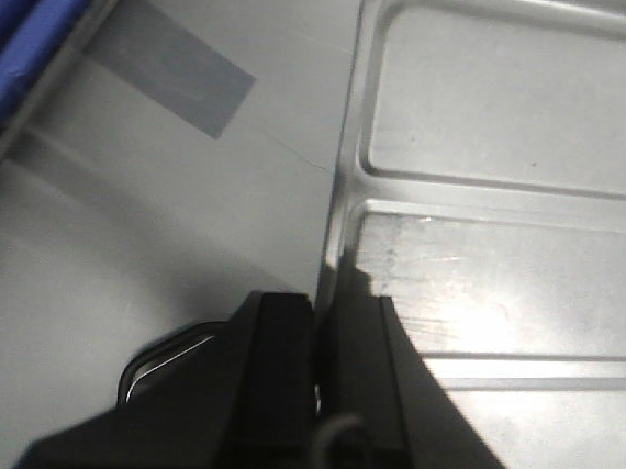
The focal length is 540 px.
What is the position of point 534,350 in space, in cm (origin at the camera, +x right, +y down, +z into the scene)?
(6.3, 3.3, 15.8)

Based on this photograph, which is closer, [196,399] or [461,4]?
[196,399]

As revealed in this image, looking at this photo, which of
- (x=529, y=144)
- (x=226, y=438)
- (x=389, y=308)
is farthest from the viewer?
(x=529, y=144)

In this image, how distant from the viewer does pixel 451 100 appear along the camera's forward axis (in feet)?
0.467

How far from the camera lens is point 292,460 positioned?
70 mm

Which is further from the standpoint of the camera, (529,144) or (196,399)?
(529,144)

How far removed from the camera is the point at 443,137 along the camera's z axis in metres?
0.143

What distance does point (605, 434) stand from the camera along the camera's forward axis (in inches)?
6.57

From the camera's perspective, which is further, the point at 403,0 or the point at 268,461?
the point at 403,0

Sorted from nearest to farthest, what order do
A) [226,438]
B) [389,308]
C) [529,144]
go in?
[226,438], [389,308], [529,144]

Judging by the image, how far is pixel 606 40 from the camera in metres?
0.152

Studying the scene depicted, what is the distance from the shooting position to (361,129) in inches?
5.31

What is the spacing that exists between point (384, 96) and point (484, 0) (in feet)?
0.118

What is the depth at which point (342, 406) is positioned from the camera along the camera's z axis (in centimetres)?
7.7

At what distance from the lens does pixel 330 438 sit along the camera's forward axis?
71mm

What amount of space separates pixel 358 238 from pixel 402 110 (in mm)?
35

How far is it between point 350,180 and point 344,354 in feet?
0.191

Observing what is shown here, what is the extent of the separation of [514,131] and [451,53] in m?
0.028

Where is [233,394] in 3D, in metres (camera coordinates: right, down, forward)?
(-0.011, 0.022, 0.075)

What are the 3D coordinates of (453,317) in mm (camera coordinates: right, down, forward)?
(39, 23, 152)

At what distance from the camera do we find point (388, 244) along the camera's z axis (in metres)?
0.143

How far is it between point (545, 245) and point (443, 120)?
4.7cm
